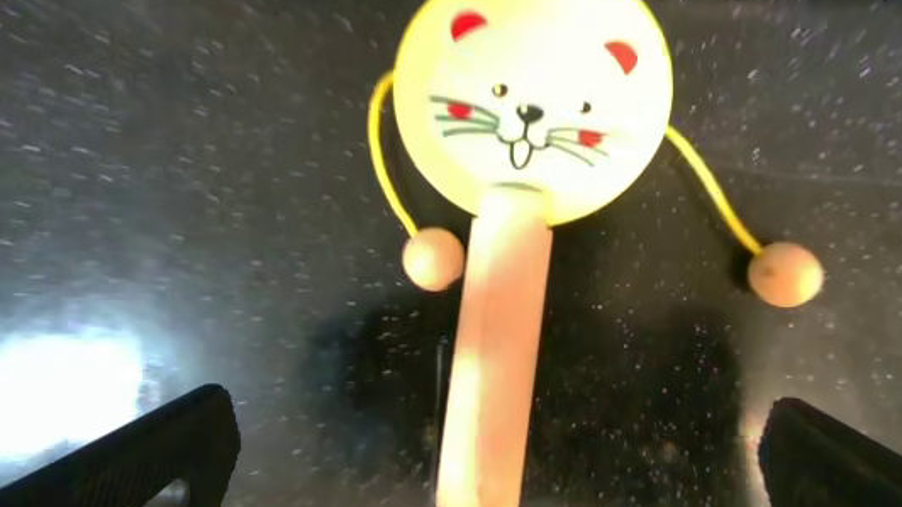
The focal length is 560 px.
- delta to the wooden handle seen at (489, 343) (gripper frame): 0.2 centimetres to the left, then 1.2 centimetres up, then 0.2 centimetres forward
- the cat-face rattle drum seen at (533, 104) ahead of fingertips along the tool axis: 2.2 centimetres
- sideways and up-down TCP shift to the cat-face rattle drum seen at (533, 104): 0.5 centimetres to the right, then 4.8 centimetres up
